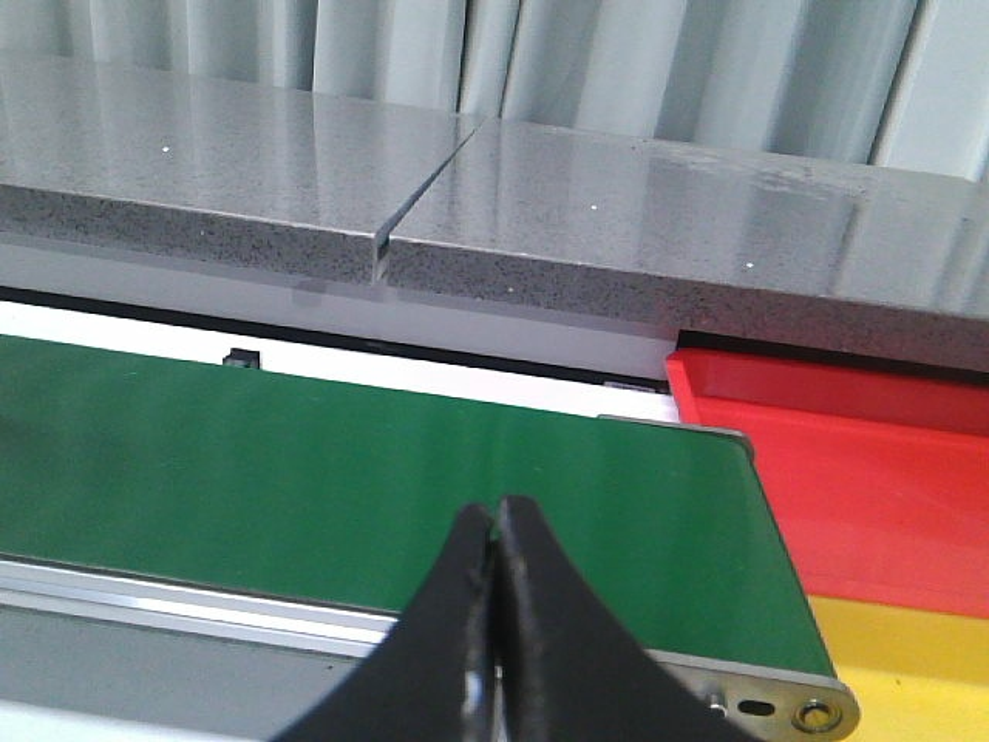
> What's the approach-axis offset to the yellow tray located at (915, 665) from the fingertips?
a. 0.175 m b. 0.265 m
a
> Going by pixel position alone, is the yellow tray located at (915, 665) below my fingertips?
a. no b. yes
b
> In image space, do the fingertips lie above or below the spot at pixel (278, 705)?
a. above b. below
a
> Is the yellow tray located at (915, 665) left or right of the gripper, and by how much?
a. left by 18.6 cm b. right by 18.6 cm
b
